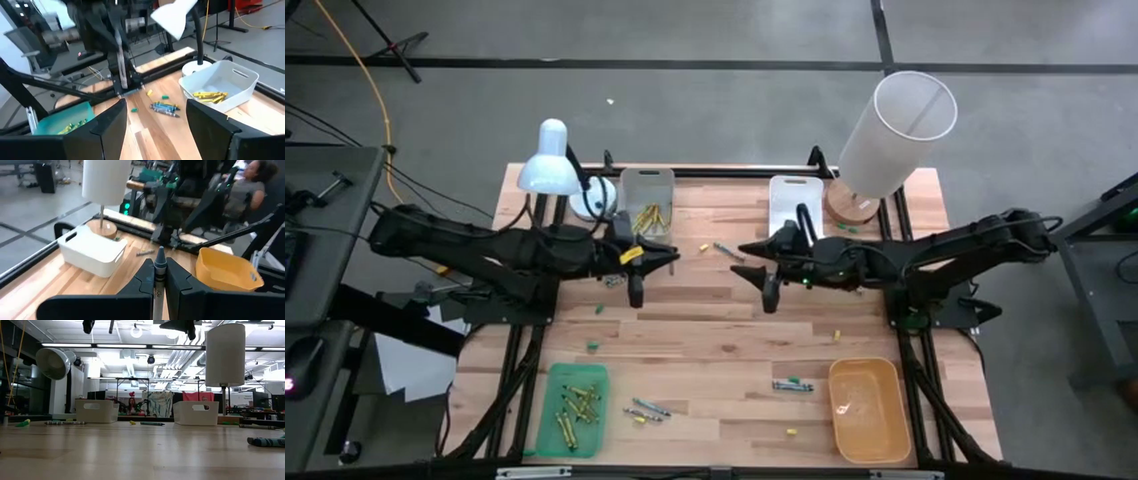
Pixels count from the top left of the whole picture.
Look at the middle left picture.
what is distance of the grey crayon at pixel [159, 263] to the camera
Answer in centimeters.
It's 9.0 cm away.
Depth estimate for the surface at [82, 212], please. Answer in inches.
The camera is 106.8 in from the surface at [82, 212].
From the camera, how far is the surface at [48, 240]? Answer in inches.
Around 73.5 in.
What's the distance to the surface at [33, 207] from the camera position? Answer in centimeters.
249.5 cm.
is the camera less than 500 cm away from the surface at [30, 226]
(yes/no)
yes
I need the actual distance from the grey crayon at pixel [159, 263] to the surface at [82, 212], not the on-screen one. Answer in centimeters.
About 292.5 cm, straight-line.
